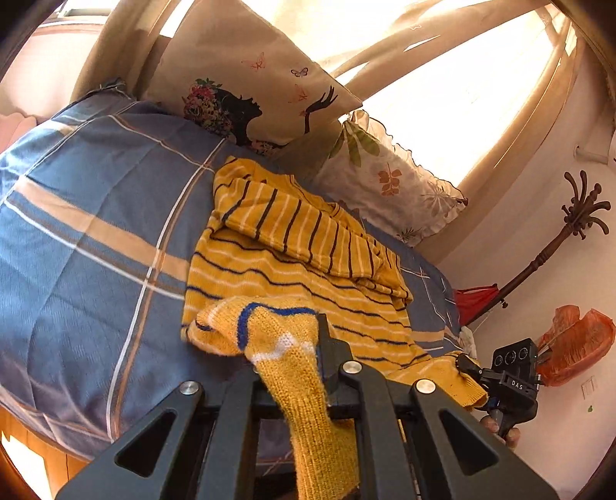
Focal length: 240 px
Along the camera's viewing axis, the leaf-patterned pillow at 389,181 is 0.548m out.
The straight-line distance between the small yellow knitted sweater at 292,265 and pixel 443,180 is 0.580m.
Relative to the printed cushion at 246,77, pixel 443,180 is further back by 0.299m.
